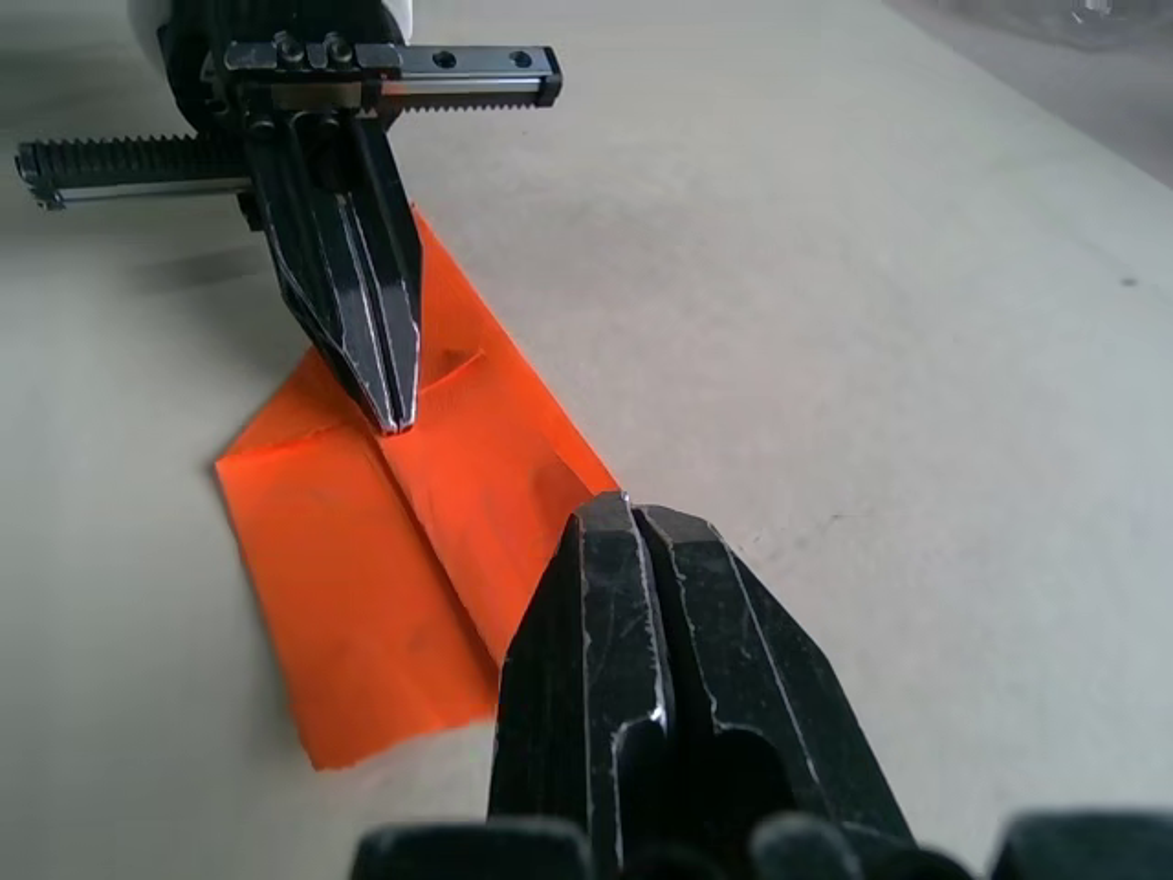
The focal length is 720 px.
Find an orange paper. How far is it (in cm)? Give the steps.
Position in the image: (396, 550)
Opposite edges: (283, 671), (534, 375)
Size in the image = sqrt((534 - 283)**2 + (671 - 375)**2) = 388 px
Real size ~ 8.3 cm
Distance from the camera = focal length * real size / size in the image = 720 * 8.3 / 388 = 15.4 cm
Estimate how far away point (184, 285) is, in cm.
18.1
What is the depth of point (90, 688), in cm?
11.7
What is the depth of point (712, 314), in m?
0.192
